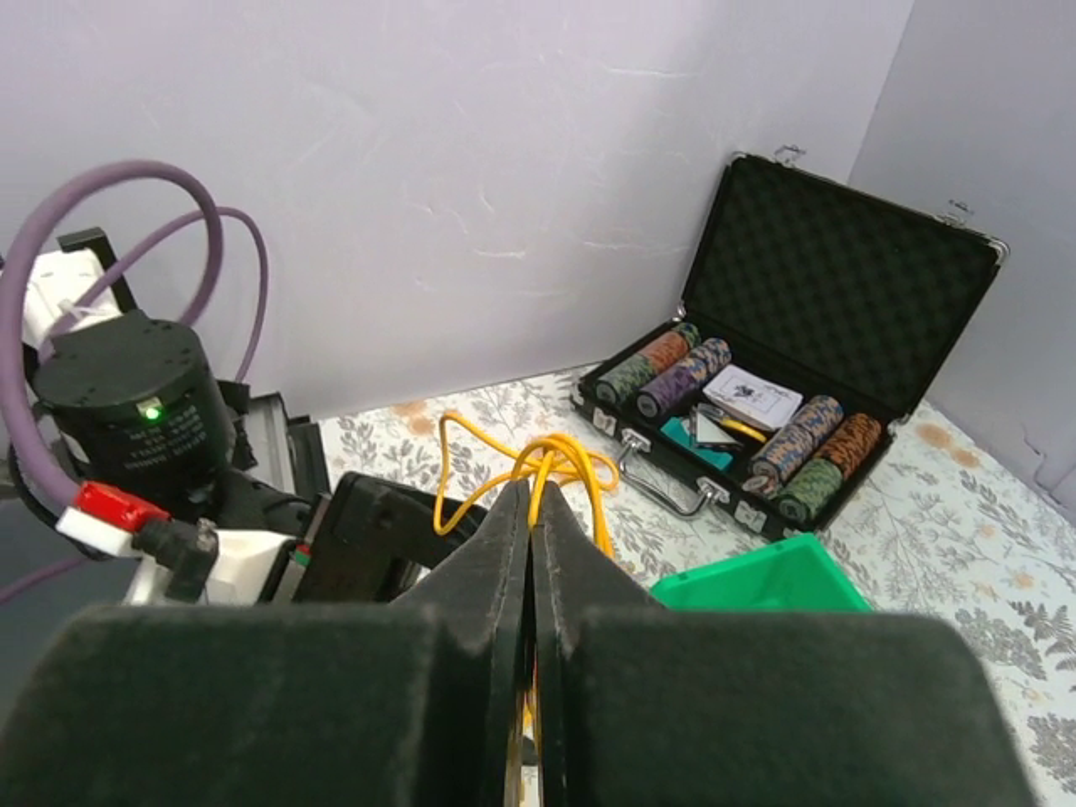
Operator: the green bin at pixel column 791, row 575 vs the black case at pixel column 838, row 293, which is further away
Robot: the black case
